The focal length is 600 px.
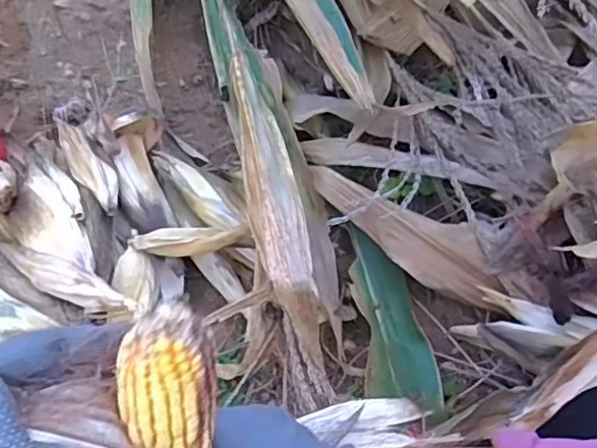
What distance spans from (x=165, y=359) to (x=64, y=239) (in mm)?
508

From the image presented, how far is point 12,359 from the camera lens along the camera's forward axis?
266mm

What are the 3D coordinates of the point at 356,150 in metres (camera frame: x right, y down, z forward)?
(0.075, -0.096, 0.779)

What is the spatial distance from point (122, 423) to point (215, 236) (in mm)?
443

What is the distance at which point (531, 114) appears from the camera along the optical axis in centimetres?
70.1

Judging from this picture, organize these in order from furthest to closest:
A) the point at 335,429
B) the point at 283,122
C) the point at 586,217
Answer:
the point at 283,122
the point at 586,217
the point at 335,429

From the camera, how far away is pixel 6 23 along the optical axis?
1.135 m

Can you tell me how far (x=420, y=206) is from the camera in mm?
831

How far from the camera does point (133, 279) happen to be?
0.769 meters

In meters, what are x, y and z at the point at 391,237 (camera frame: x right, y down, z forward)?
(0.114, 0.017, 0.737)

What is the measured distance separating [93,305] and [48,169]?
9.82 inches

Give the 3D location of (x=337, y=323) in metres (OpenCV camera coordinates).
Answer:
(0.050, 0.129, 0.780)

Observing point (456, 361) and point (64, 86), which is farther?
point (64, 86)

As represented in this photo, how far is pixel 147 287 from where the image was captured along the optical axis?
773 mm

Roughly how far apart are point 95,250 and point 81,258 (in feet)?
0.210

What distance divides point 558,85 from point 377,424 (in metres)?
0.519

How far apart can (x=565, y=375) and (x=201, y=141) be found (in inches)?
24.46

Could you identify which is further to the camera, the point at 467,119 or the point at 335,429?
the point at 467,119

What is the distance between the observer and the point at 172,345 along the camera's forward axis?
26.1cm

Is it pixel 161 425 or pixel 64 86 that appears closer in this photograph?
pixel 161 425

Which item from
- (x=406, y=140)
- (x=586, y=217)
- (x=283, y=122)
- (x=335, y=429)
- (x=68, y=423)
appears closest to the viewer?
(x=68, y=423)

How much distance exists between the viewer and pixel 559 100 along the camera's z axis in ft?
2.506

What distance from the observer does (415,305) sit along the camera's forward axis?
0.800 m
